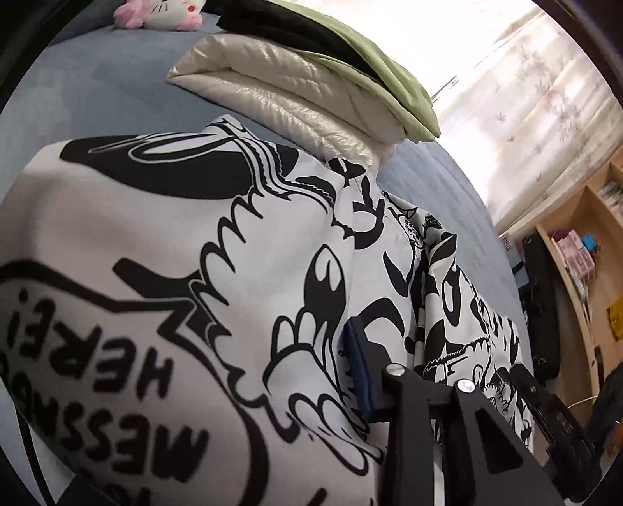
checking depth order, the spot at column 504, row 263 or the cream puffy jacket at column 280, row 97 nearer the camera? Answer in a sentence. Between the cream puffy jacket at column 280, row 97 and the spot at column 504, row 263, the nearer to the camera turns out to be the cream puffy jacket at column 280, row 97.
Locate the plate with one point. I don't see a plate.
Of the spot at column 449, row 79 and the spot at column 390, row 243, which lies nearer to the camera? Answer in a sentence. Looking at the spot at column 449, row 79 and the spot at column 390, row 243, the camera sits closer to the spot at column 390, row 243.
